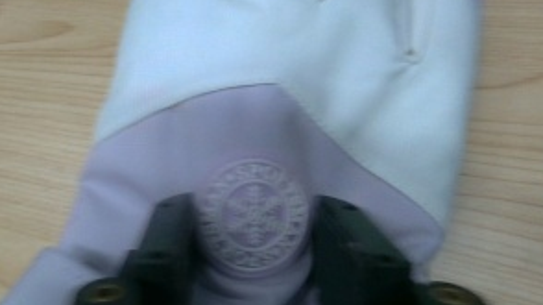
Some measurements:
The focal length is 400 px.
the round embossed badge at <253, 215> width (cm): 2.7
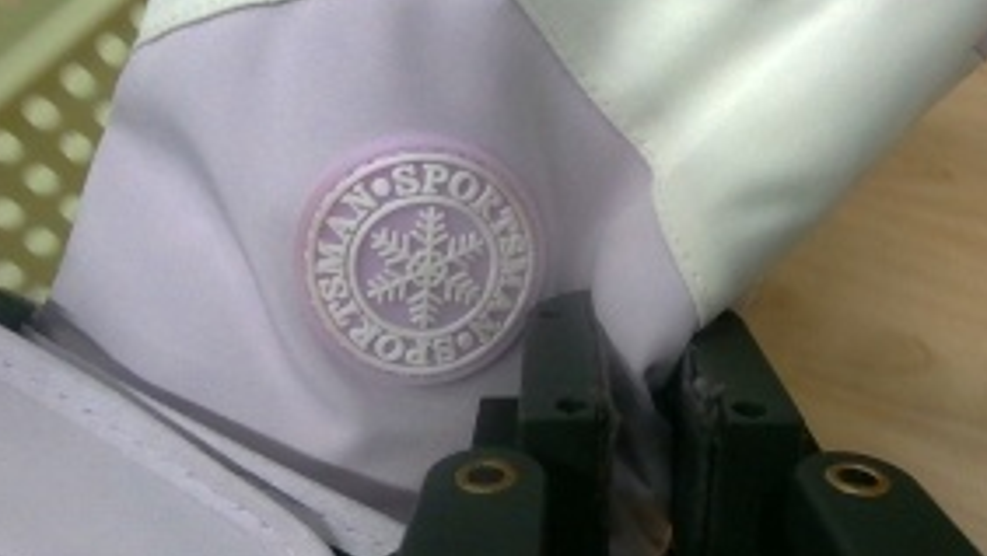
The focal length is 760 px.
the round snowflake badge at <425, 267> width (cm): 2.8
